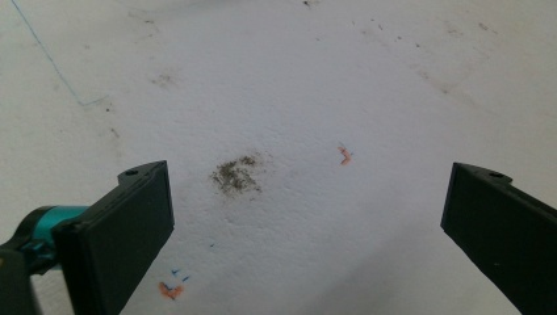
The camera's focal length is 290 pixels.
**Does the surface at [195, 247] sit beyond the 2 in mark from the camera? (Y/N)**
Y

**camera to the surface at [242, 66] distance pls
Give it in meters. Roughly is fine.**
Roughly 0.17 m from the viewpoint.

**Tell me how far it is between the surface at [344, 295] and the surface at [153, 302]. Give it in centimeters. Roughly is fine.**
Roughly 7 cm in a straight line.

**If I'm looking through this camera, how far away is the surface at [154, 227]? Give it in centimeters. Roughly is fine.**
I'd estimate 8 cm.

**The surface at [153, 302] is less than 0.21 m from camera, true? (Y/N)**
Y

